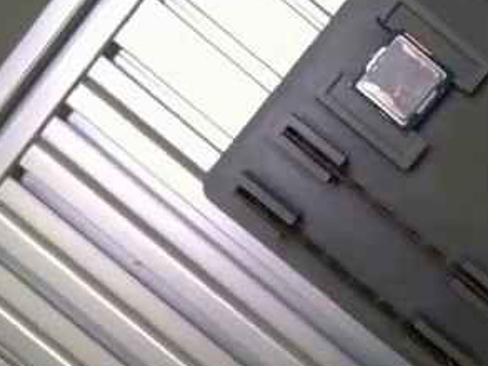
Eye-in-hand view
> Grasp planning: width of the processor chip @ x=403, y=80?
0.035 m
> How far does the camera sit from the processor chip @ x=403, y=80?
0.308 m
